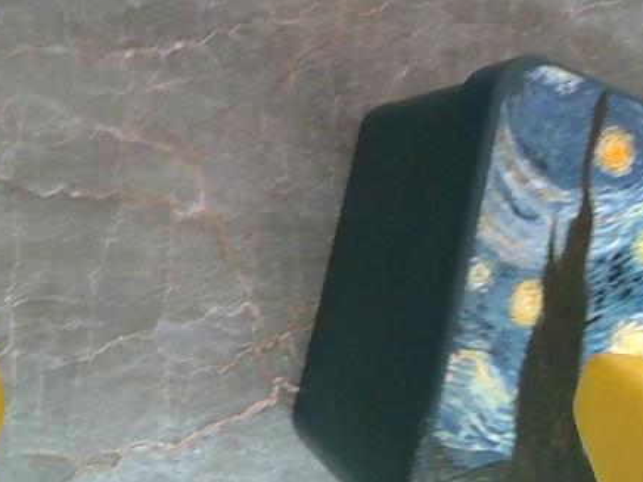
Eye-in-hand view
The forward offset of the box at [539, 223] from the gripper's fingertips along the gripper's pointing direction is 0.05 m.
Laterally, the box at [539, 223] lies away from the gripper tips by 0.06 m to the right.
